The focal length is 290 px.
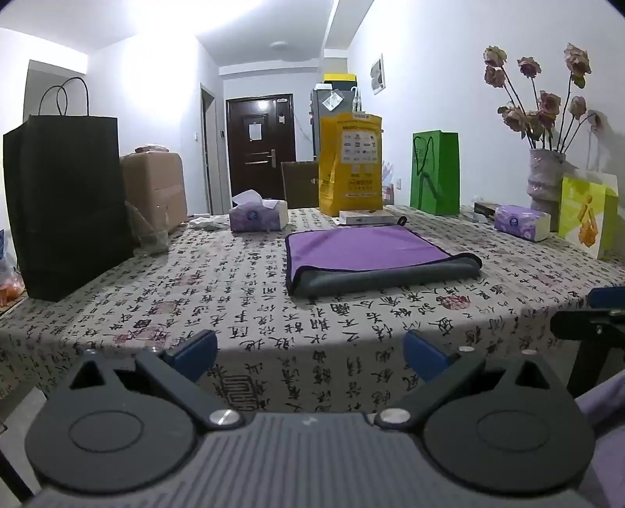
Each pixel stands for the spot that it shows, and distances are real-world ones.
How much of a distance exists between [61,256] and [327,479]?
0.549 meters

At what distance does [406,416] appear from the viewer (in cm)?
5.7

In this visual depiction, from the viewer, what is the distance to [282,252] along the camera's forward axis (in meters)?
0.556

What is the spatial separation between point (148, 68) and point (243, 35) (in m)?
1.434

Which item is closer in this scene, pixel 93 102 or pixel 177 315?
pixel 177 315

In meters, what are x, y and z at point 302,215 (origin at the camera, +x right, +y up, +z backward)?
(-0.024, 0.142, -0.904)

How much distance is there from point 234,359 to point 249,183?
16.070ft

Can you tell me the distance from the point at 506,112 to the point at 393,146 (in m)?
1.799

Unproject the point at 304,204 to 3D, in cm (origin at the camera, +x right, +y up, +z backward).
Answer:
(-3.1, 30.3, -154.9)

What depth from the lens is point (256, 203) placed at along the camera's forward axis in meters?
0.703

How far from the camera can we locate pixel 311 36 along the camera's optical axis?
3095mm

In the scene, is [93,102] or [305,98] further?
[305,98]

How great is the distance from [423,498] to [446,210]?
93.4 cm

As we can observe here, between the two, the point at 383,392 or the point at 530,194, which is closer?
the point at 383,392

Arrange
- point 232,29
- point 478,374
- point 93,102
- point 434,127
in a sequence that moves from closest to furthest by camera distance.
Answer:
point 478,374, point 434,127, point 93,102, point 232,29

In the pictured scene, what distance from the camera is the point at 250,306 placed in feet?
1.166

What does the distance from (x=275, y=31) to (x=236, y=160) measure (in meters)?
2.353

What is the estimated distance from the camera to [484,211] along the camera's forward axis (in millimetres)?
821

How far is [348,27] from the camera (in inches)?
103.30

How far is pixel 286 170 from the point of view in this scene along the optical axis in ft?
4.955

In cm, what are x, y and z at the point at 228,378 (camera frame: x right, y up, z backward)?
(-8.5, -12.1, -27.5)

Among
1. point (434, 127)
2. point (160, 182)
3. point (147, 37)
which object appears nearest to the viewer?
point (160, 182)

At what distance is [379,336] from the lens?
282mm
